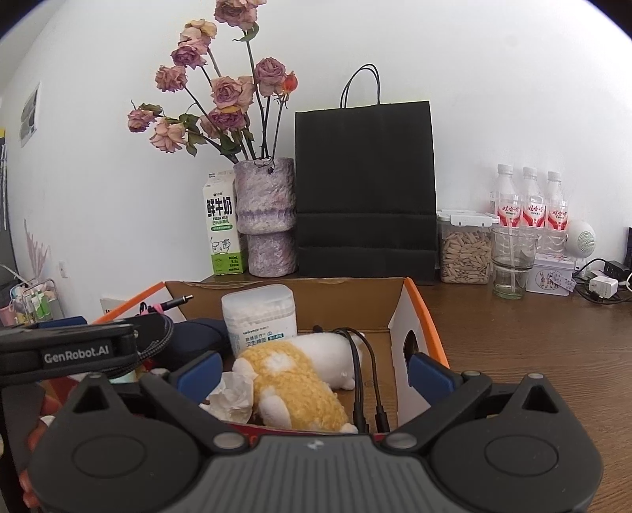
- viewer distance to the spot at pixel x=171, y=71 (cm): 41.8
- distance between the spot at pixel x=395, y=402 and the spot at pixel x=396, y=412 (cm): 1.3
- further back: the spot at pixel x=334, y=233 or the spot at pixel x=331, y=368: spot at pixel x=334, y=233
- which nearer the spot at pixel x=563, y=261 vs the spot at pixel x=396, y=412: spot at pixel x=396, y=412
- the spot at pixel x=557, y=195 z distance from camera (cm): 43.5
